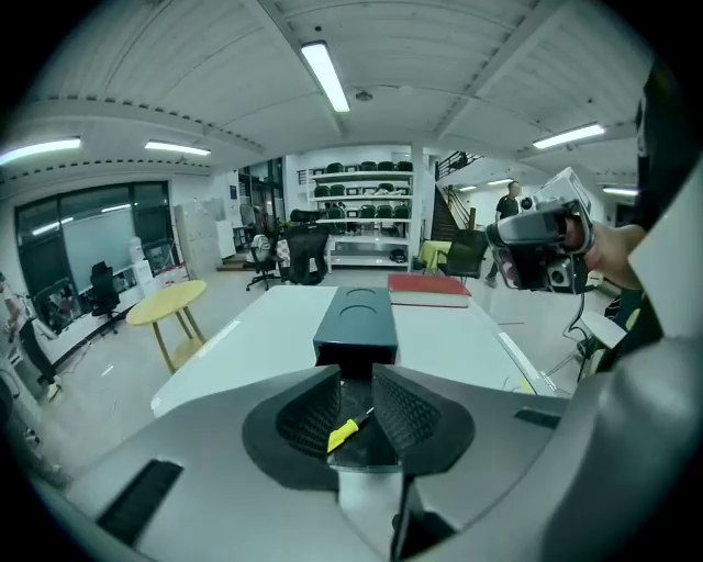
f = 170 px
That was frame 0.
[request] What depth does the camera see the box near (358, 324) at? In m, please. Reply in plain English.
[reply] Depth: 0.33 m.
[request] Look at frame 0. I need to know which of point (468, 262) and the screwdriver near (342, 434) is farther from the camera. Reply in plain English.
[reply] Probably point (468, 262).
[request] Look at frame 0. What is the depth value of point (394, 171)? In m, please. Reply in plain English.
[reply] It's roughly 2.62 m from the lens.
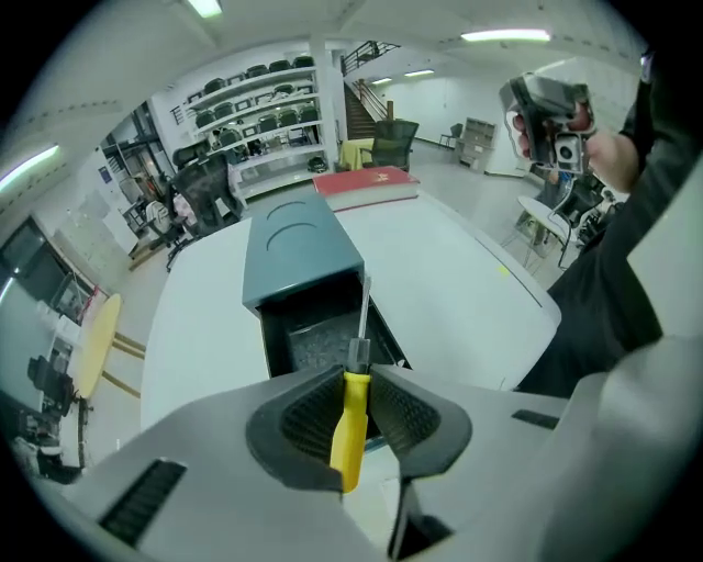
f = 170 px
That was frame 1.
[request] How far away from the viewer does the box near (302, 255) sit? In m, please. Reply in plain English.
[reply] Around 0.21 m.
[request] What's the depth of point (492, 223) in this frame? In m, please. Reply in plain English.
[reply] I'd estimate 1.70 m.
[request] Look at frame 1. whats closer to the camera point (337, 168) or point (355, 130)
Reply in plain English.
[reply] Should be point (337, 168).
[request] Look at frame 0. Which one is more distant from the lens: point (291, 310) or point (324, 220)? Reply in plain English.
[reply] Point (324, 220) is further.
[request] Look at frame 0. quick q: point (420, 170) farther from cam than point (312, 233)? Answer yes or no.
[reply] yes
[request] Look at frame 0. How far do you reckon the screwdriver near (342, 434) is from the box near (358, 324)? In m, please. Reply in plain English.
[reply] approx 0.20 m
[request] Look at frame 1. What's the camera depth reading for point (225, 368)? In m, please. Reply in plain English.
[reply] It's about 0.19 m away.
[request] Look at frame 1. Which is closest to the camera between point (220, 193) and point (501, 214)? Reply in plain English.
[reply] That's point (220, 193).
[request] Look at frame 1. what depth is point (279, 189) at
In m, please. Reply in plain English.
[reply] I'd say 2.69 m.
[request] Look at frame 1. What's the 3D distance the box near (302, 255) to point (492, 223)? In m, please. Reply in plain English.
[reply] They're about 2.47 m apart.
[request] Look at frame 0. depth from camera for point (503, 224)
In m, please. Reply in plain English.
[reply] That's 0.13 m.
